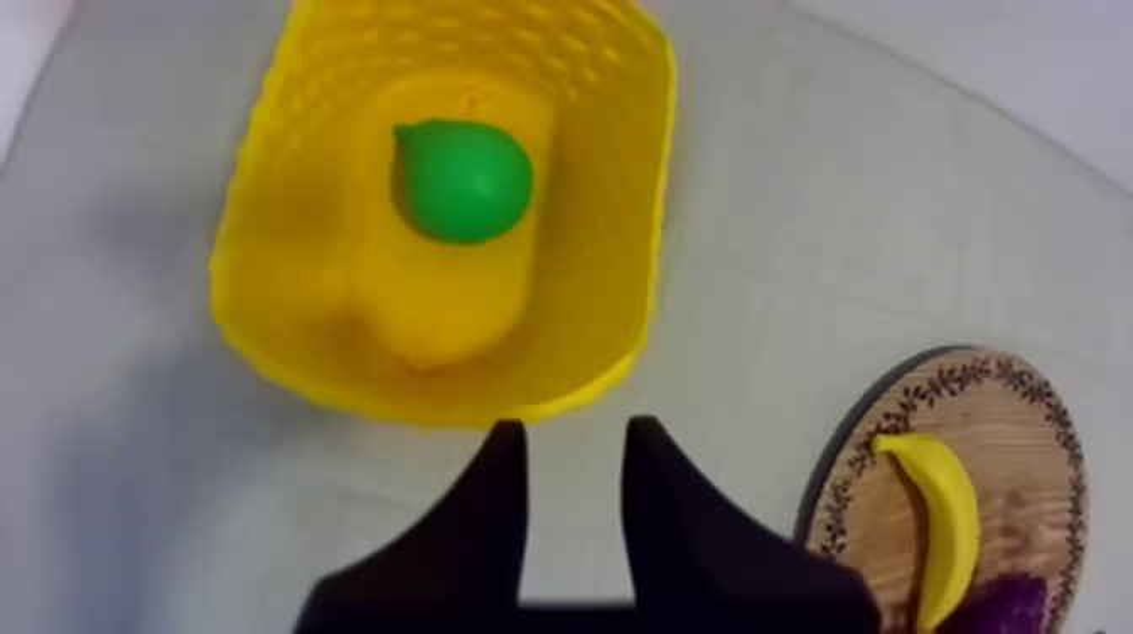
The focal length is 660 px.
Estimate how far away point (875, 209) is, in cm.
43.8
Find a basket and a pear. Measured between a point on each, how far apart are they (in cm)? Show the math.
Basket: pixel (270, 270), depth ≈ 29.1 cm
Pear: pixel (462, 179), depth ≈ 34.6 cm
Difference across the image ≈ 10.1 cm
Depth difference = 34.6 - 29.1 = 5.5 cm
Distance = √(difference across the image² + depth difference²) = √(10.1² + 5.5²) = 11.5 cm
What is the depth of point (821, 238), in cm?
42.7
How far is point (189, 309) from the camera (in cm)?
35.2
